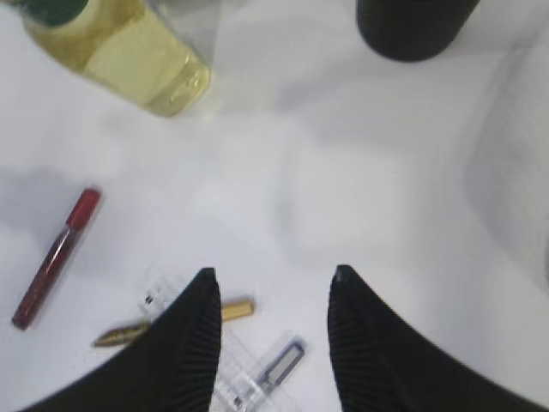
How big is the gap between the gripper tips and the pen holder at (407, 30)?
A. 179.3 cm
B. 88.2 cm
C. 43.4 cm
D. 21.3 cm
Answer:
D
